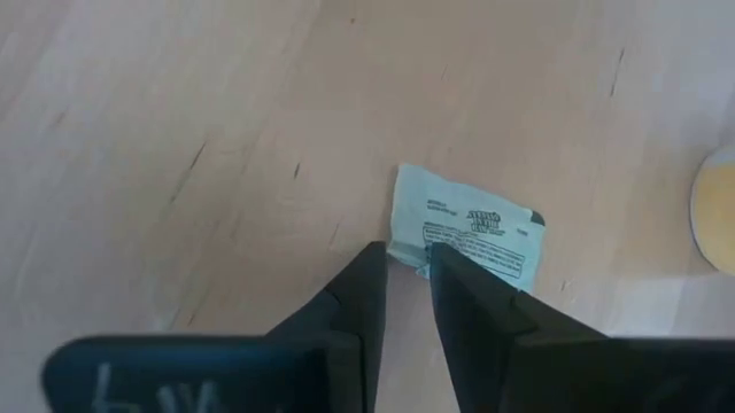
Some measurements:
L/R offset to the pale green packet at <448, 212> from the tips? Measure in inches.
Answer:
Roughly 0.5 in right for the pale green packet at <448, 212>.
